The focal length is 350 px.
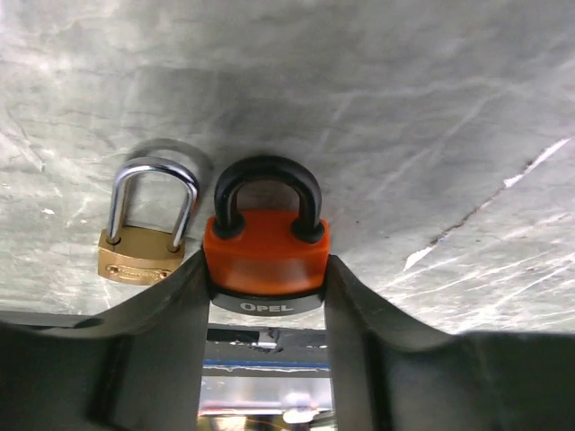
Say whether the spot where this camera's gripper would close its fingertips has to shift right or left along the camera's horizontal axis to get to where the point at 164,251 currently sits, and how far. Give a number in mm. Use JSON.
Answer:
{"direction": "left", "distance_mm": 40}

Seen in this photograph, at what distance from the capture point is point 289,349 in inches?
11.41

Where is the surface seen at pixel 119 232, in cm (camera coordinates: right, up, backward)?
(-5.9, -0.5, -12.3)

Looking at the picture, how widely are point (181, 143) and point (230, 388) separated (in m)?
0.419

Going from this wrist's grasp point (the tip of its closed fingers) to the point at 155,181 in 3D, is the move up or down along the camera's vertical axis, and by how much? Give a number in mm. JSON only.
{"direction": "up", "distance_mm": 29}

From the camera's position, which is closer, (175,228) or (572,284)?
(175,228)

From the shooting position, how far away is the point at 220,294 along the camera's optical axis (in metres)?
0.128

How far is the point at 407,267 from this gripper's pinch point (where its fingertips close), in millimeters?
66

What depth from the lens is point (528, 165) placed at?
0.109m

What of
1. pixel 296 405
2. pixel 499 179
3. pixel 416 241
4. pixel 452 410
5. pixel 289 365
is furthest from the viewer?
pixel 296 405

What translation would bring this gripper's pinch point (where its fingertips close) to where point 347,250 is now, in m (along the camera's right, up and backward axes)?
(0.032, 0.004, -0.002)

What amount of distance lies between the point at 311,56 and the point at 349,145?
3.0 centimetres

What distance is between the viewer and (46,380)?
0.047m

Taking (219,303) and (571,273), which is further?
(571,273)

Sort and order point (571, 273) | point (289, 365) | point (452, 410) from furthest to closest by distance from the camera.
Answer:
point (289, 365), point (571, 273), point (452, 410)

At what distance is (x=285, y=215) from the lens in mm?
122

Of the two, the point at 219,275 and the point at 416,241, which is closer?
the point at 219,275

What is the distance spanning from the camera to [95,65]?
0.253 ft

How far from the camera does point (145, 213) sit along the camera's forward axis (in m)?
0.123

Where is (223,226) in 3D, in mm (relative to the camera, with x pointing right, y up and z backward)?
(-20, -3, -114)

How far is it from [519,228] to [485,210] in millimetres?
24

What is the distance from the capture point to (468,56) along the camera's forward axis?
0.254 ft

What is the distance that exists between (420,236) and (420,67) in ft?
0.264

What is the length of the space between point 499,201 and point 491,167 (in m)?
0.022

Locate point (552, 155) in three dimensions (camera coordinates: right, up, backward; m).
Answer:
(0.081, 0.019, -0.105)

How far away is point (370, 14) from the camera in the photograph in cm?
7.0

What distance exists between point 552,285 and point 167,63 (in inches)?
8.72
